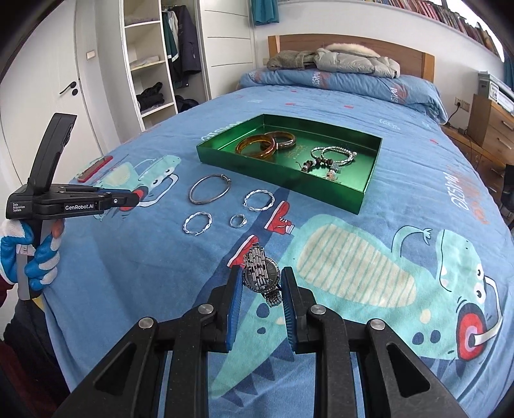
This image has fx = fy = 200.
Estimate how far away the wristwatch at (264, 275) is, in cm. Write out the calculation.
Actual span ≈ 2.2 cm
Edges: (249, 288), (277, 264)
Span in pixels = √((277 − 249)² + (288 − 264)²) = 37 px
Distance from the camera = focal length × actual span ÷ span in pixels = 200 × 2.2 ÷ 37 = 11.9 cm
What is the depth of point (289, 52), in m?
1.122
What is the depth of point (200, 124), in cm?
57.2
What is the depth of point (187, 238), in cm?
23.3
